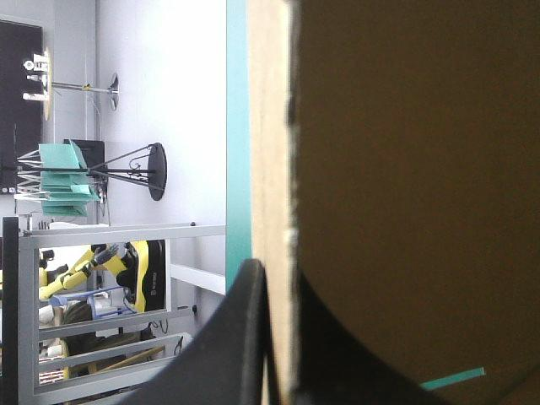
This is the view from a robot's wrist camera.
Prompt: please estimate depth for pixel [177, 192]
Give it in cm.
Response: About 263 centimeters from the camera.

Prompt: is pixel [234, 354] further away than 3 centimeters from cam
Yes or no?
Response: yes

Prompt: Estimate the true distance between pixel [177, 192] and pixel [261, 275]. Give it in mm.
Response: Approximately 2589 millimeters.

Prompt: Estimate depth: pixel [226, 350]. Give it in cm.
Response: Its depth is about 7 centimeters.

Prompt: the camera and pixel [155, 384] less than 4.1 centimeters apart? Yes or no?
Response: no

